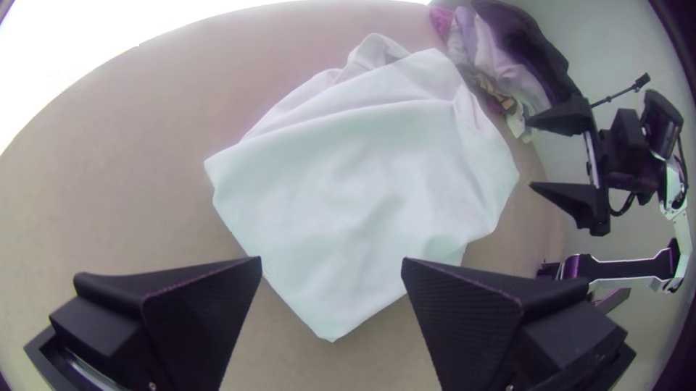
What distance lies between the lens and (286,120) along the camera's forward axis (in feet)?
0.636

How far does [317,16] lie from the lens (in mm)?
288

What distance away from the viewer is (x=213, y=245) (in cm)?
19.2

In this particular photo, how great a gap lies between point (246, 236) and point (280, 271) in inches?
1.46

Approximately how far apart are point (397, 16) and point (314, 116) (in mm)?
352

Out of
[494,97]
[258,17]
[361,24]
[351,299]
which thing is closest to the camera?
[351,299]

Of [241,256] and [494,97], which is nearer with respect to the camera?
[241,256]

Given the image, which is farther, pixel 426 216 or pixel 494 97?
pixel 494 97

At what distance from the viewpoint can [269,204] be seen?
0.600ft

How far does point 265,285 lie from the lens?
7.94 inches

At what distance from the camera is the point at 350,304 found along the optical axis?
0.180 m

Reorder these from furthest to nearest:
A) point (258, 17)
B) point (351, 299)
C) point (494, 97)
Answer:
point (494, 97)
point (258, 17)
point (351, 299)

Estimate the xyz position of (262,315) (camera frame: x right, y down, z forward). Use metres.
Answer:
(-0.059, 0.099, 0.194)

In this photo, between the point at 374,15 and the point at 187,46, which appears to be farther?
the point at 374,15

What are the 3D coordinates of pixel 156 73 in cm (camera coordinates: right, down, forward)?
(-18.6, -13.6, 19.3)

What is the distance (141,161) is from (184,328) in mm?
195

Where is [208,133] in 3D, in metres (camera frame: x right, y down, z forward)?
(-0.113, -0.062, 0.207)

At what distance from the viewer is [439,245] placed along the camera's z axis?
7.44 inches

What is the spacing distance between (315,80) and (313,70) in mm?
46

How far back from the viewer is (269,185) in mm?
185

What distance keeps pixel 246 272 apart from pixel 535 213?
1.915ft

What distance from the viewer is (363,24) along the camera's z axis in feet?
1.046

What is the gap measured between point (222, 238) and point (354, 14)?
14.74 inches
